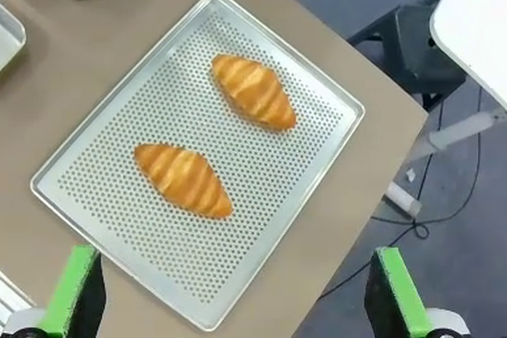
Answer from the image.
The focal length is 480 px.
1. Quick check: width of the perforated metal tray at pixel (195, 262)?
311 millimeters
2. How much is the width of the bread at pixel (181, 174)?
72 millimeters
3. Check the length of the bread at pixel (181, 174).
126 millimeters
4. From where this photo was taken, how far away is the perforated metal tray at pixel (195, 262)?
606 millimeters
